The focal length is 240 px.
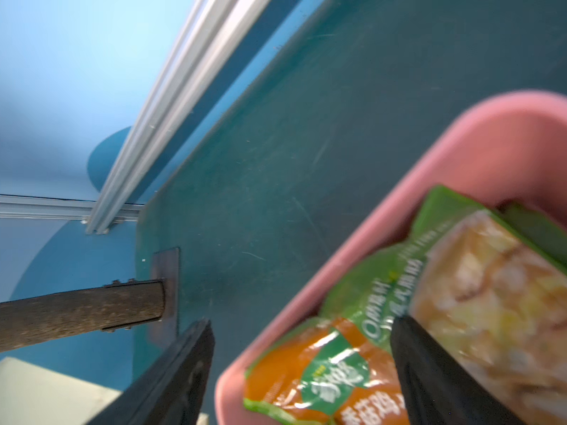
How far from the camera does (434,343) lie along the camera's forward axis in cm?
7.7

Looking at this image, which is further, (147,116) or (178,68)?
(147,116)

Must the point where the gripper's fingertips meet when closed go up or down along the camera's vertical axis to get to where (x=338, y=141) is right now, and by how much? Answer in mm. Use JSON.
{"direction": "up", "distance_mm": 99}

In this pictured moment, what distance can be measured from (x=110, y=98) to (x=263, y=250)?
0.274m

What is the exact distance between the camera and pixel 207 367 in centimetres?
9.5

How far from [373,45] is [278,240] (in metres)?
0.160

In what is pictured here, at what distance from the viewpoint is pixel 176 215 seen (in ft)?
1.343

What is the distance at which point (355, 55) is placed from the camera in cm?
17.4

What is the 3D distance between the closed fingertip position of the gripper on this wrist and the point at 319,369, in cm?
2.5

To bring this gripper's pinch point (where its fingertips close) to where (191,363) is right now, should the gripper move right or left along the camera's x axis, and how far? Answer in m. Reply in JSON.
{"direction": "left", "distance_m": 0.040}

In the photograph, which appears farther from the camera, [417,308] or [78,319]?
[78,319]

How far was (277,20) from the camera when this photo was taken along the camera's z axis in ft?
0.729

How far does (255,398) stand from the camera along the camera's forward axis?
126 mm

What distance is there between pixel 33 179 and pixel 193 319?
0.385 metres

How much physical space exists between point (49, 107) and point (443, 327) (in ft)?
1.477

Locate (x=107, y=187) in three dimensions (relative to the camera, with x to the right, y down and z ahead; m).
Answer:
(-0.324, -0.043, 0.456)

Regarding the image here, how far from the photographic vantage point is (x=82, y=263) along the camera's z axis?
54.9 centimetres

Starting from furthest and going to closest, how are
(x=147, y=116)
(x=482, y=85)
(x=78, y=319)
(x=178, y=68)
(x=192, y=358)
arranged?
(x=78, y=319) > (x=147, y=116) > (x=178, y=68) > (x=482, y=85) > (x=192, y=358)

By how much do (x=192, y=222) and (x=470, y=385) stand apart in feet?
1.160

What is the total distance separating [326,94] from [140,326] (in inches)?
20.85

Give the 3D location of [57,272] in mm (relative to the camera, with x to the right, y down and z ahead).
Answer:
(-467, 116, 521)

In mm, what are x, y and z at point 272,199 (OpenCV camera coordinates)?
(-10, -12, 229)

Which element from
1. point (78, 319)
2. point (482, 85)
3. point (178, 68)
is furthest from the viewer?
point (78, 319)

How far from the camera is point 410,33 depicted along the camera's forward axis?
5.67 inches

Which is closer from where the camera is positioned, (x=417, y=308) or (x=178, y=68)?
(x=417, y=308)

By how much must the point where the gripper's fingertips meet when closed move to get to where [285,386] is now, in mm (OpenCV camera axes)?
(-9, 31, 24)

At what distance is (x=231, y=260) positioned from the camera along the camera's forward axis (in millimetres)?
274
